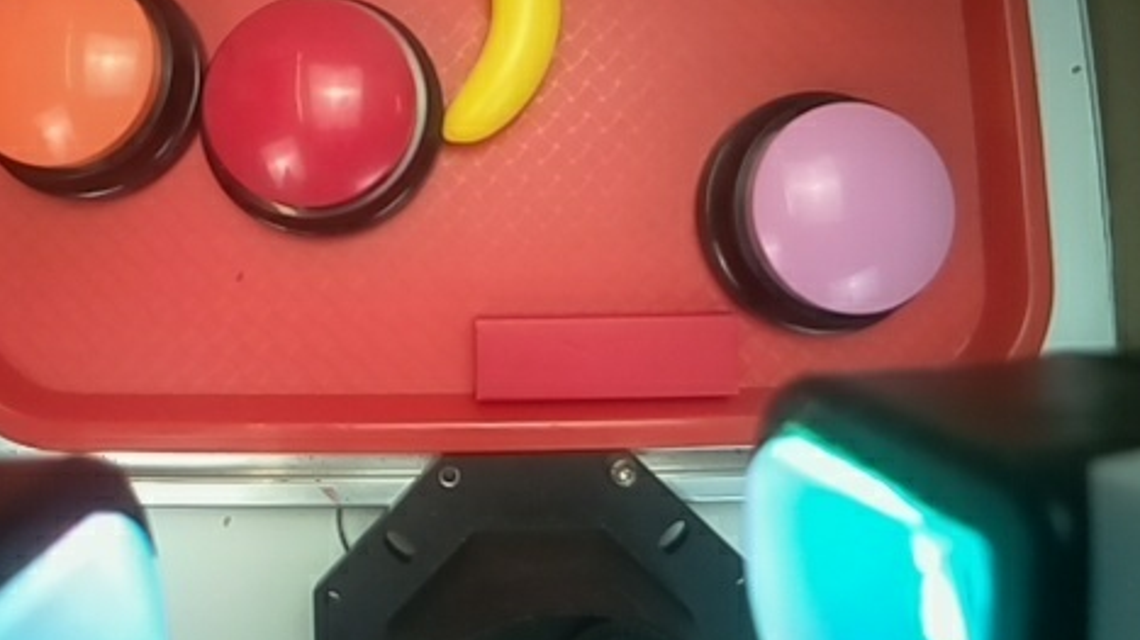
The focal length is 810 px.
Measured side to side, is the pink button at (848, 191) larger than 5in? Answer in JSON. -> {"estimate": false}
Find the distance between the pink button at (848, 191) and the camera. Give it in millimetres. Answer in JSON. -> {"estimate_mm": 257}
